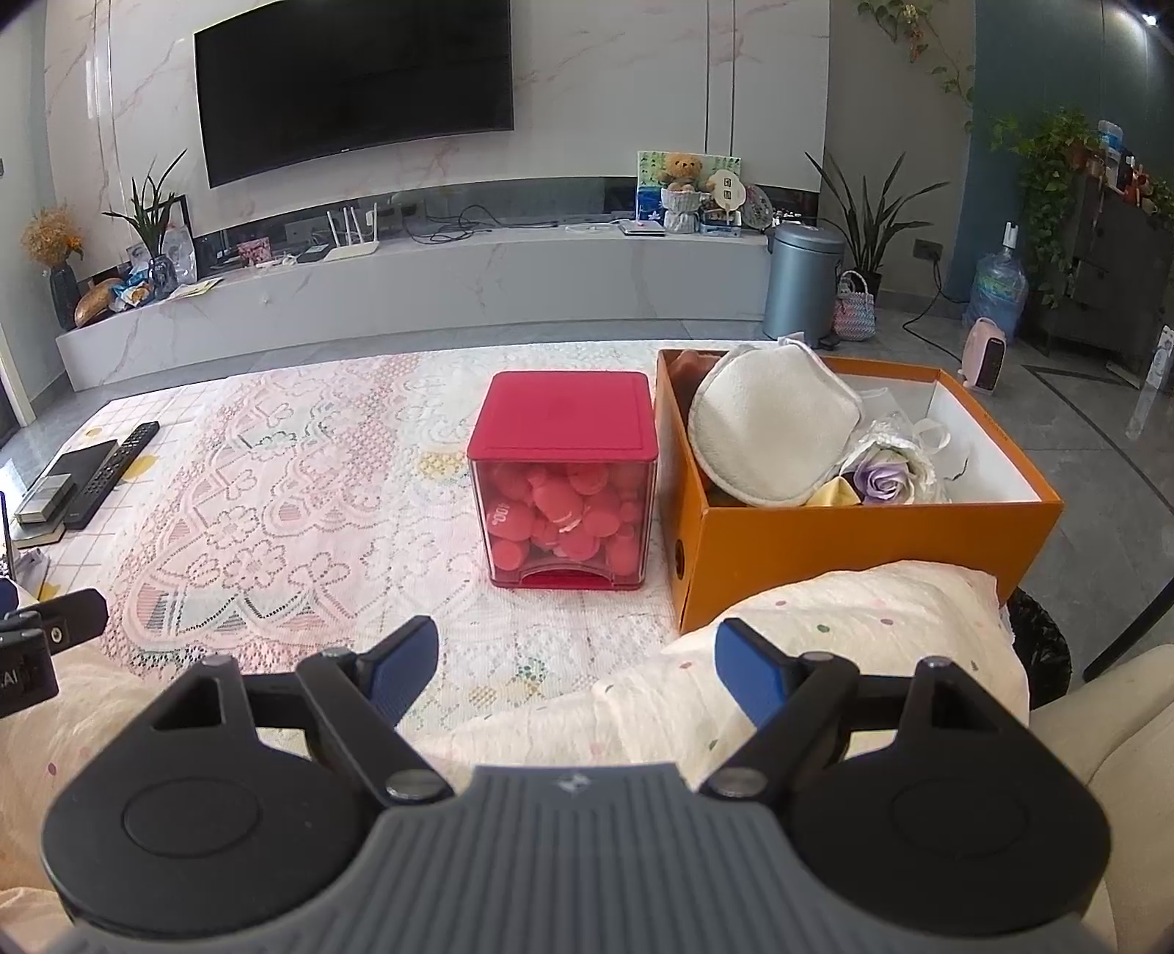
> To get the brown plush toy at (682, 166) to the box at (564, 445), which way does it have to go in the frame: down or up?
Down
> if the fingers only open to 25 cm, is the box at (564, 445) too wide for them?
No
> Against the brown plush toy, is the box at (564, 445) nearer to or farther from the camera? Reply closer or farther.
Closer
